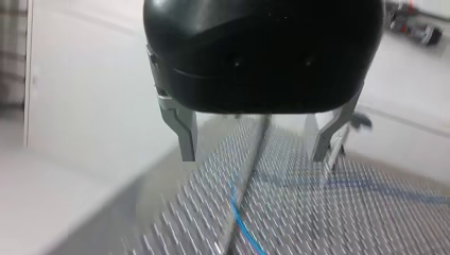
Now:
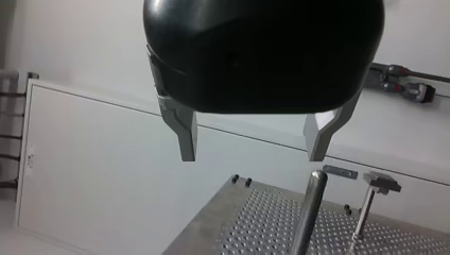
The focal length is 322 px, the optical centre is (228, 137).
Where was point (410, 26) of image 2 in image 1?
out of view
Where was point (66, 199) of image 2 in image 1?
[70, 122]
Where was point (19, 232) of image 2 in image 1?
[28, 150]
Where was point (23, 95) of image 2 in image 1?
[25, 13]
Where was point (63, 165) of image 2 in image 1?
[66, 89]
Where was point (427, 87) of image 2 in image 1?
[433, 30]
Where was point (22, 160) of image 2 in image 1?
[27, 82]
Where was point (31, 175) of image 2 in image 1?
[36, 97]
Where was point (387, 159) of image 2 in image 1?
[383, 102]
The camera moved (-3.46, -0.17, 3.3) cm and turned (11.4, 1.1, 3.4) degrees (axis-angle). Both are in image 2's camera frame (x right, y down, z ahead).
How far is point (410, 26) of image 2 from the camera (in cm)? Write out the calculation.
Match in image 1: out of view, so can't triangulate
Depth ≈ 124.3 cm
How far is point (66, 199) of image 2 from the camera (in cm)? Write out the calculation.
Match in image 1: (70, 122)
Lens distortion: small
Corrected for the turn = (70, 122) rotated by (-11.4, -1.1, -3.4) degrees = (61, 196)
Parallax in x = 61 − 66 = -5 px, too small to triangulate
Depth ≈ 139.9 cm
